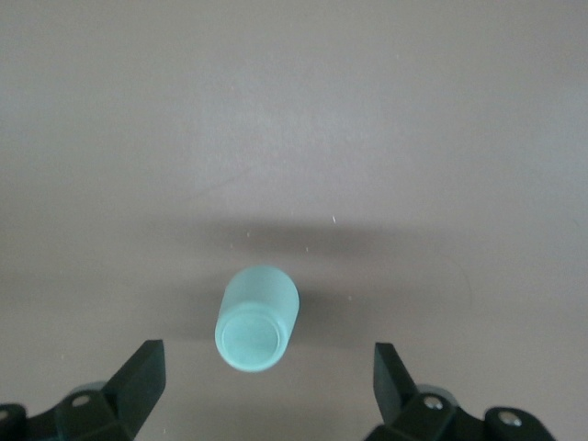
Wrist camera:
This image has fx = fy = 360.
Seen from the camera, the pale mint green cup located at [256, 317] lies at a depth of 10.4 in.
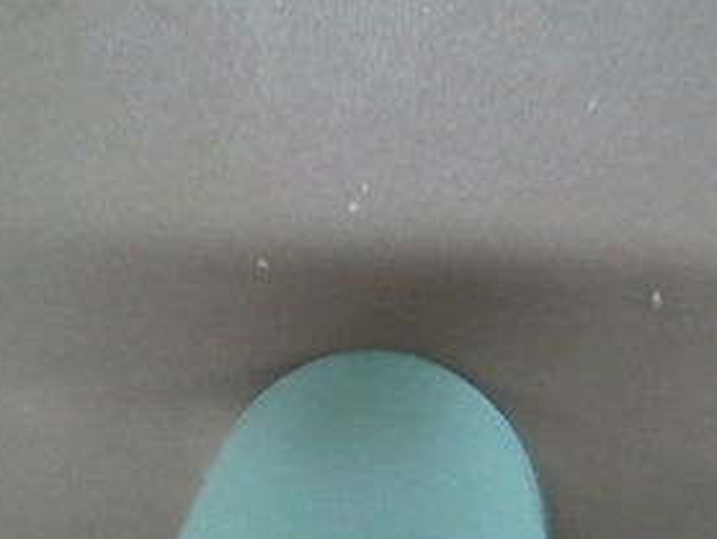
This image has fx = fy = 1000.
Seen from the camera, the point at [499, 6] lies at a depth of 7.1 in.
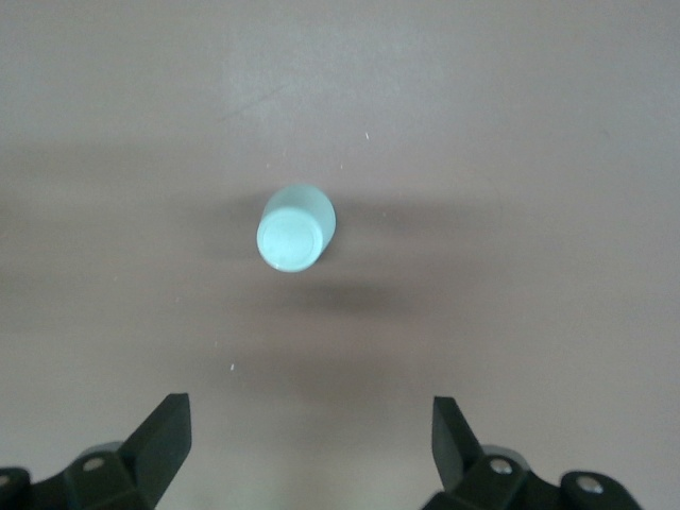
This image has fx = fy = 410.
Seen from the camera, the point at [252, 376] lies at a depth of 18.9 in.
